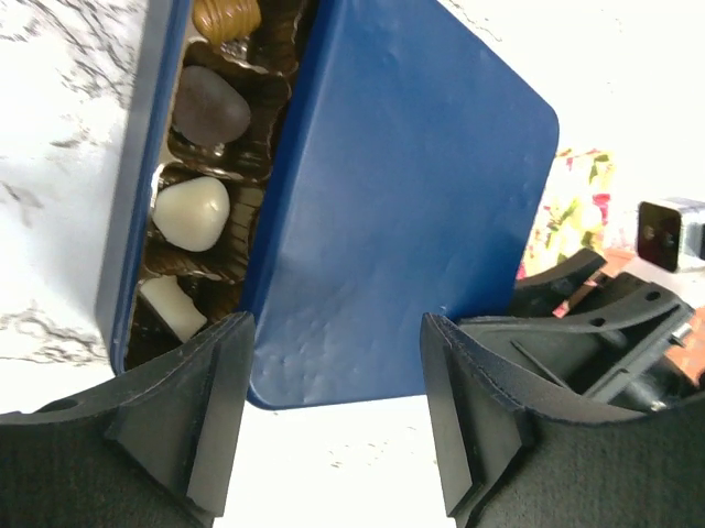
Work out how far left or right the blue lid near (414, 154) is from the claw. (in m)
0.031 m right
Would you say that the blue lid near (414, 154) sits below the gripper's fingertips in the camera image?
no
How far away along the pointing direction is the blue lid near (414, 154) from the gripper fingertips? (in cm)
6.8 cm
